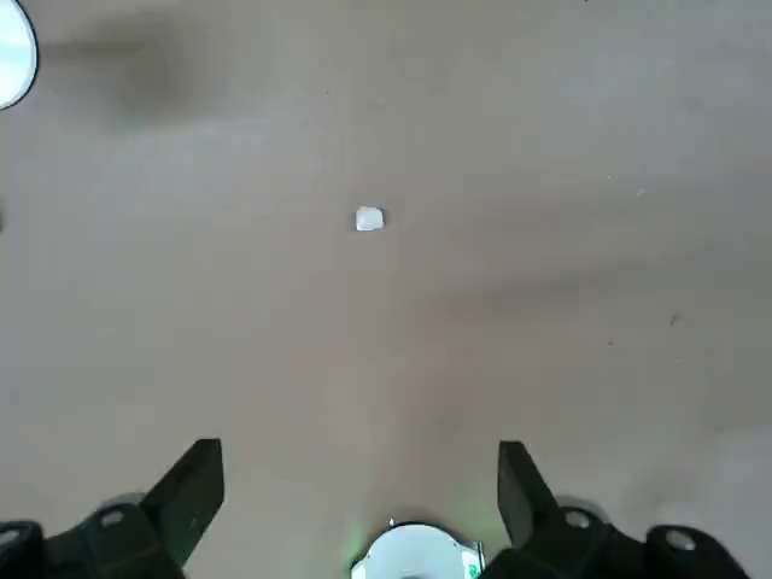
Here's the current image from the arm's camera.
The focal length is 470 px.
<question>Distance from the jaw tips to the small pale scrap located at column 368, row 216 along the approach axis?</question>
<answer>About 41.1 cm.</answer>
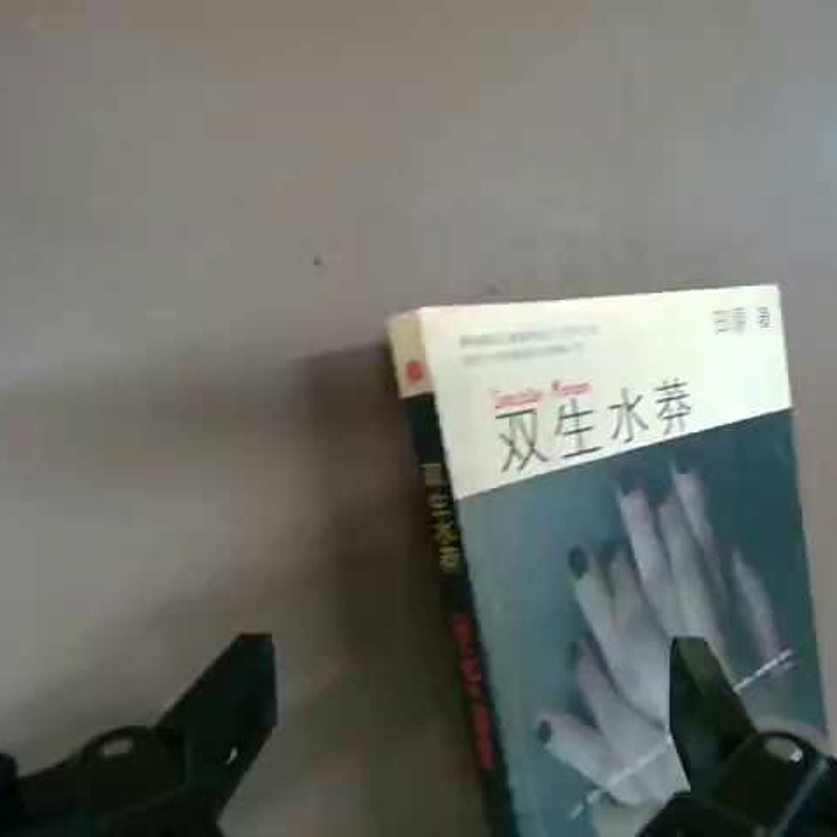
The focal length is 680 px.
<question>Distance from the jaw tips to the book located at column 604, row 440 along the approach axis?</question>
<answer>About 6.1 cm.</answer>
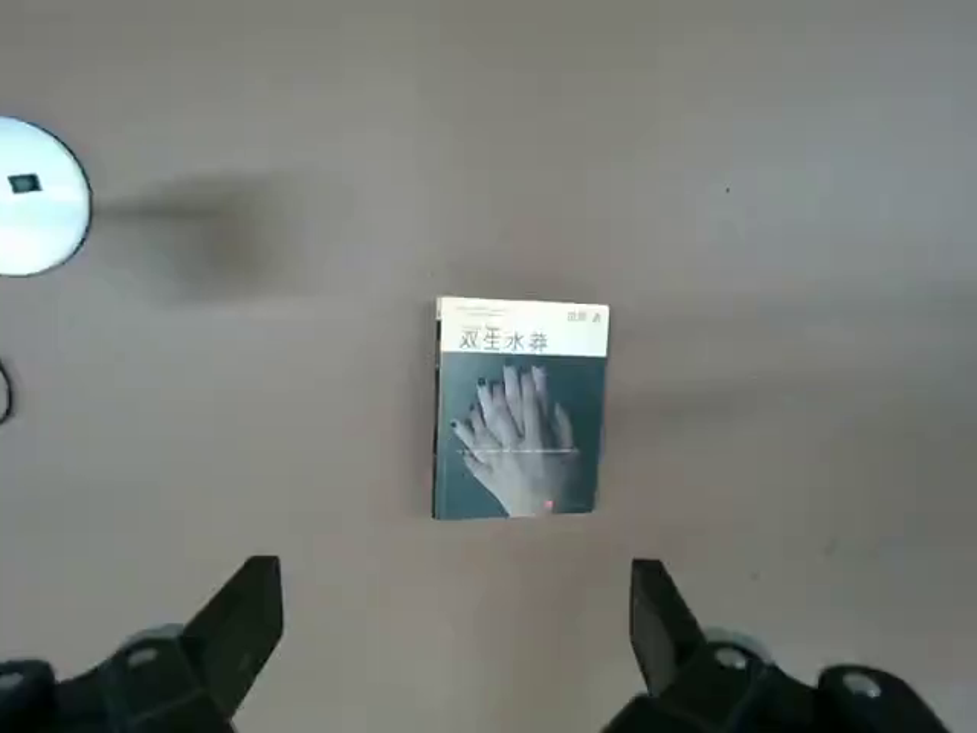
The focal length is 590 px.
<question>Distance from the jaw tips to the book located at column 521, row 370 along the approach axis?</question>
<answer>About 41.5 cm.</answer>
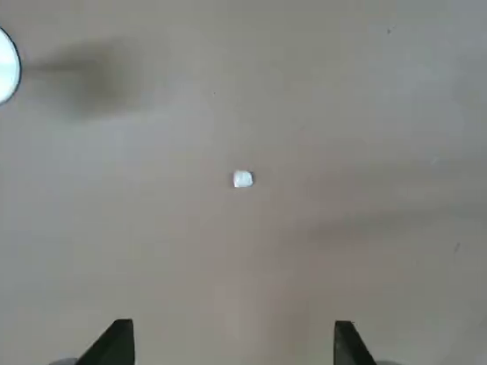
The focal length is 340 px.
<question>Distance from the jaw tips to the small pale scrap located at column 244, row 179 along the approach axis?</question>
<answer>About 44.1 cm.</answer>
